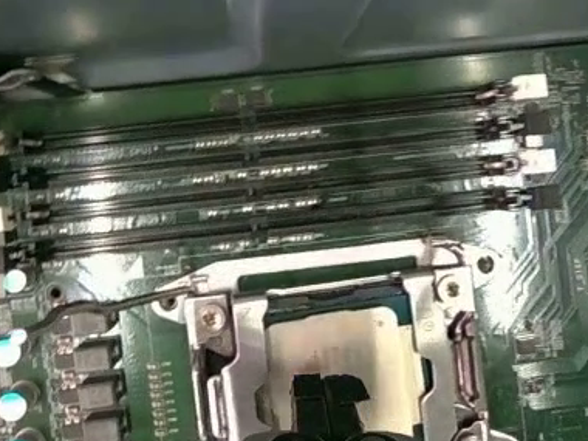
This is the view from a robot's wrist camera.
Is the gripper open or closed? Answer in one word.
Closed
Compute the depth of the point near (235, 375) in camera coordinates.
177 mm
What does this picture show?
A close view of a green computer circuit board with a row of long dark memory slots above a metal-framed processor socket, with black gripper tips at the bottom edge.
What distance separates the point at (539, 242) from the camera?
186 mm
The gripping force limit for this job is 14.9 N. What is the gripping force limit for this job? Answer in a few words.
14.9 N
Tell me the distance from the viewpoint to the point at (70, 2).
113 mm
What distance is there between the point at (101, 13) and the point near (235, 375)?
104 mm
